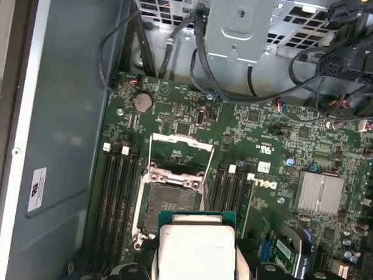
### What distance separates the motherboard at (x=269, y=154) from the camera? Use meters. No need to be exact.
0.29 m

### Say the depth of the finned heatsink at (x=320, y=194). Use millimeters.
283 mm

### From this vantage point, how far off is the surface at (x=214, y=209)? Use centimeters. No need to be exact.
29 cm

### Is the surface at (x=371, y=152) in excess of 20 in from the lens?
no

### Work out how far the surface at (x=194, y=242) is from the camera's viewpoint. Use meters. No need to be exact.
0.14 m

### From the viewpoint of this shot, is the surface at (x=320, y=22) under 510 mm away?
yes

